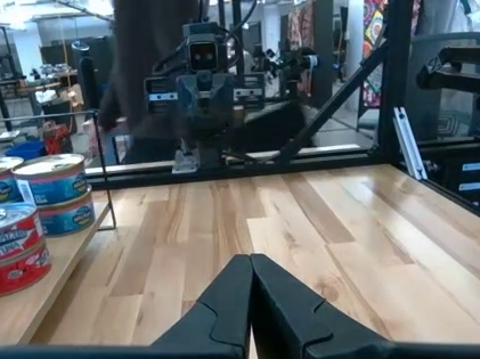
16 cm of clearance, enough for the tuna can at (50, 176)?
yes
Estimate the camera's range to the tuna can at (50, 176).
0.431 m
